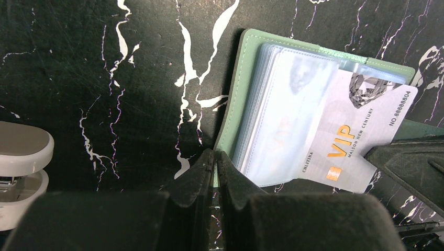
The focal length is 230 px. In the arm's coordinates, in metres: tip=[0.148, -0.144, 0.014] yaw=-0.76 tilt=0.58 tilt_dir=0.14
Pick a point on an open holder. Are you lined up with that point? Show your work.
Open holder: at (236, 104)
Spot straight below the gripper: (213, 153)
Gap right in the picture ≈ 0.014 m
Gap up in the picture ≈ 0.034 m
Picture right, in the arm's axes = (cos(yaw), sin(yaw)) = (cos(-0.76), sin(-0.76)) = (0.725, -0.689)
Picture up, in the arm's axes = (-sin(yaw), cos(yaw)) = (0.689, 0.725)
Move = gap right * picture right + gap up * picture up = 0.014 * (0.725, -0.689) + 0.034 * (0.689, 0.725) = (0.034, 0.015) m
New position = tip + move = (0.148, -0.144) + (0.034, 0.015) = (0.182, -0.129) m
Distance to move = sqrt(0.034^2 + 0.015^2) = 0.037 m
Lined up (within 0.02 m)? 0.037 >= 0.02, so no
